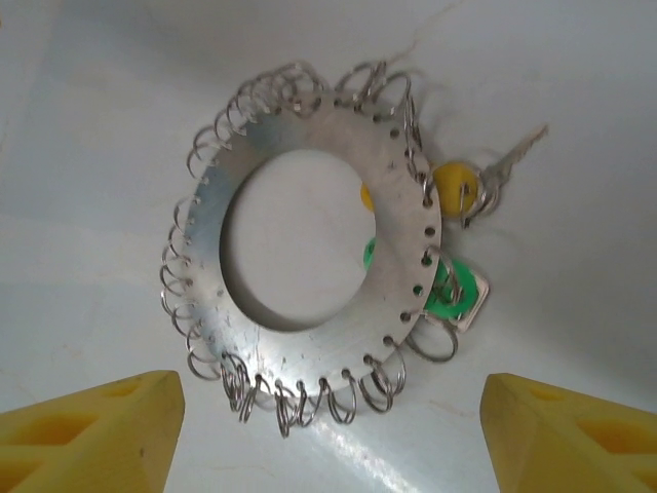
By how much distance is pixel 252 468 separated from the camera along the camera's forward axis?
0.192m

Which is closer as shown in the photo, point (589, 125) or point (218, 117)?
point (589, 125)

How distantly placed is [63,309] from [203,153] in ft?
0.533

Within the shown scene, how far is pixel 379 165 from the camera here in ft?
0.555

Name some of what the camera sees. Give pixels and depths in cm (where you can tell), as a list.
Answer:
- green-headed key (452, 286): 15.1 cm
- yellow-headed key (457, 187): 15.5 cm
- keyring (400, 205)

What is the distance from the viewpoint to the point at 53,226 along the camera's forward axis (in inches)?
12.00

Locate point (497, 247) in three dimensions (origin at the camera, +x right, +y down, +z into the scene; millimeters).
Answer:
(64, 0, 150)

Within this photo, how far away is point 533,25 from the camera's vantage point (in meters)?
0.153

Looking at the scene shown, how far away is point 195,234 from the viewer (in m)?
0.217

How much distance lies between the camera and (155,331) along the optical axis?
0.236 m

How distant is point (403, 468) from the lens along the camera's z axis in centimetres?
15.7

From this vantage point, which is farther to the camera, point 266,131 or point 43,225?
point 43,225

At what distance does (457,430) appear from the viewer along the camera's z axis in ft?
0.491

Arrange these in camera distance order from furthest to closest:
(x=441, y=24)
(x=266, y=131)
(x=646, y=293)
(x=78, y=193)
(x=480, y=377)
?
(x=78, y=193), (x=266, y=131), (x=441, y=24), (x=480, y=377), (x=646, y=293)

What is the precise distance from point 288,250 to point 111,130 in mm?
179

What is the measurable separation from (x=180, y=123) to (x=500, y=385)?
230 millimetres

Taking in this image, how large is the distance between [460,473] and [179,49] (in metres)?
0.275

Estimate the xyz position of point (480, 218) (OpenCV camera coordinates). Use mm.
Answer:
(59, -11, 154)
